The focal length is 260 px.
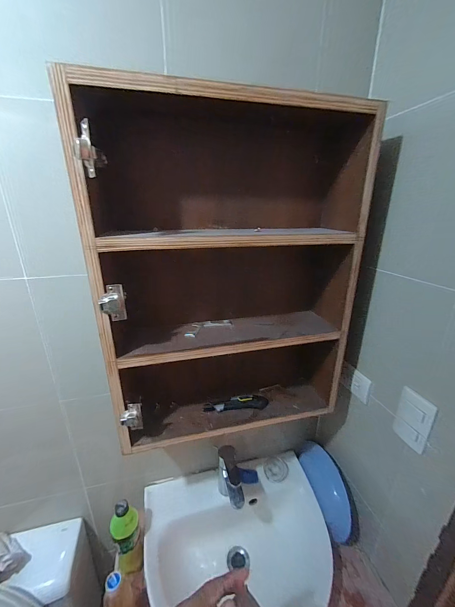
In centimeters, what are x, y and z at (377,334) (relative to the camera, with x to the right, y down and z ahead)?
(35.0, 7.3, 60.1)

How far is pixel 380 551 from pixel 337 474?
0.178 meters

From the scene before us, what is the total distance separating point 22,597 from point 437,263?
3.726 ft

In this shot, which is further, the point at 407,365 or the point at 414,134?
the point at 407,365

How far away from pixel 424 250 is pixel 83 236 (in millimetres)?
589

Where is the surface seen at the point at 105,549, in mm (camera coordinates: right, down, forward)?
(-374, 752, 788)

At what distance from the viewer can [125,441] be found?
527 mm

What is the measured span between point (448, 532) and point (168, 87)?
0.853 m

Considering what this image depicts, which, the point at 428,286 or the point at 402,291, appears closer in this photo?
the point at 428,286

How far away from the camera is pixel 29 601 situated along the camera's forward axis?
1.958 ft

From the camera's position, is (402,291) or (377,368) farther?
(377,368)

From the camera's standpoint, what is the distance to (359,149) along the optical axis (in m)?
0.471

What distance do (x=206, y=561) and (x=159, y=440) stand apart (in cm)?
44.7

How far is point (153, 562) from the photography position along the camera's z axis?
616 millimetres

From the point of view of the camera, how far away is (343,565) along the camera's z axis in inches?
25.41

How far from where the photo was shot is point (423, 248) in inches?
18.91

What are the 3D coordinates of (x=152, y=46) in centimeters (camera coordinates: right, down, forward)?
(-15.6, -53.2, 53.4)

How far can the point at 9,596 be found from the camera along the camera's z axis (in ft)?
1.901

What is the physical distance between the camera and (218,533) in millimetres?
745

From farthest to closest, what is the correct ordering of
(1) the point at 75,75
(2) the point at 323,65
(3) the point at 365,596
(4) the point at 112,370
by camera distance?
(3) the point at 365,596 > (2) the point at 323,65 > (4) the point at 112,370 > (1) the point at 75,75

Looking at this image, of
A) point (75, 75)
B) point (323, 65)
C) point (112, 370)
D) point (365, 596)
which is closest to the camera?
point (75, 75)

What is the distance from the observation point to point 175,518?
697 millimetres

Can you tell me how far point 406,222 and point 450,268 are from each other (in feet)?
0.411
